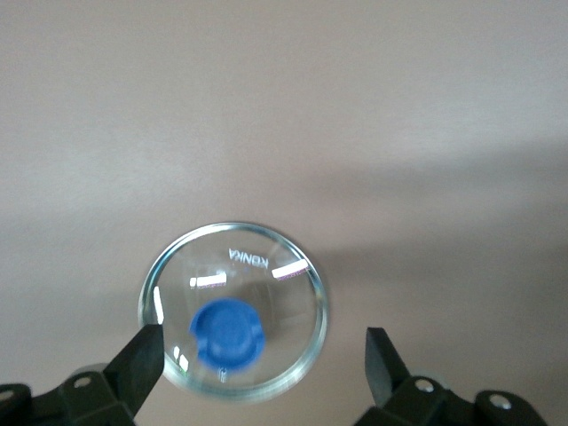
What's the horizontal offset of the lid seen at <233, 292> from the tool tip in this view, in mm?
39 mm to the left.
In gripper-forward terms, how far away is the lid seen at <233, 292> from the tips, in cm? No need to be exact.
16 cm.
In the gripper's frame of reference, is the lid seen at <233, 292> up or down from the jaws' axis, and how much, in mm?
22 mm down.
